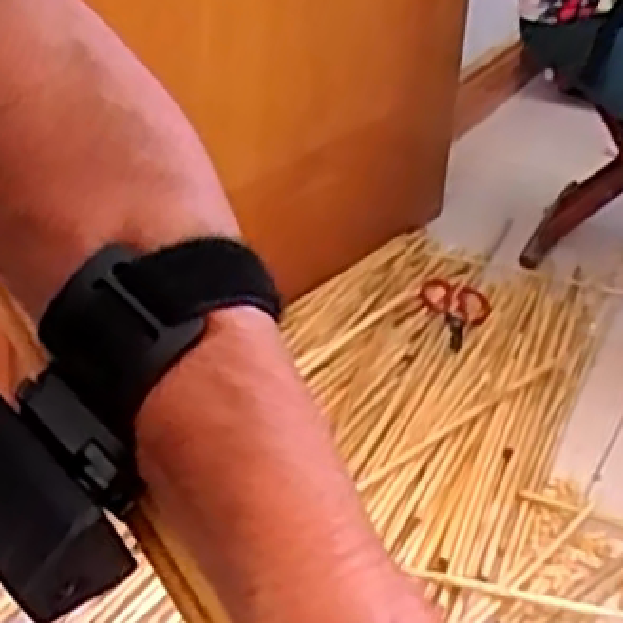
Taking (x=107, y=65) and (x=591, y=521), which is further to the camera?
(x=591, y=521)

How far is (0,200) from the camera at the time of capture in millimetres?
279

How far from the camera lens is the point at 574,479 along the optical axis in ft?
3.666

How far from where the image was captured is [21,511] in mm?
269

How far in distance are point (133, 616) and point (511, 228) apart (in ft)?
3.131

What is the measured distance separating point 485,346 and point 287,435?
106.3 centimetres

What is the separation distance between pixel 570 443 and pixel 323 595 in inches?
39.24

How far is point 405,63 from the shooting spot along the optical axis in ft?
5.130

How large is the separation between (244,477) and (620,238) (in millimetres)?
1491

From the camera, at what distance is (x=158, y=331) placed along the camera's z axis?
257mm

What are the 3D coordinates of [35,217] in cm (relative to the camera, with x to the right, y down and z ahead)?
(-7.2, -2.4, 27.4)

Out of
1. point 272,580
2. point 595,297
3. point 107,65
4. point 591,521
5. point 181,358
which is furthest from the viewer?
point 595,297

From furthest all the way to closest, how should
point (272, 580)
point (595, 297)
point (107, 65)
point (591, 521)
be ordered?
point (595, 297) > point (591, 521) > point (107, 65) > point (272, 580)

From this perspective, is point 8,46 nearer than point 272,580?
No

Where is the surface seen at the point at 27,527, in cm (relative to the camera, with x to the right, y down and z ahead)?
(-7.1, 5.3, 26.7)

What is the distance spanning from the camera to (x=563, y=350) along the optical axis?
1.287 metres

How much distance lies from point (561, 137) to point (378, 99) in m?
0.544

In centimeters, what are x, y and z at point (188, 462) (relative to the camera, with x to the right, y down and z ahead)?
(-2.9, 3.5, 25.2)

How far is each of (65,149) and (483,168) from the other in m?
1.568

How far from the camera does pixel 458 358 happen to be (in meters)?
1.266

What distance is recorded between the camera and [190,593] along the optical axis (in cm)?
28.5

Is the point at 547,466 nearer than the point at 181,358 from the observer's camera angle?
No

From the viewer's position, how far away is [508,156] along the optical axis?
6.008 feet
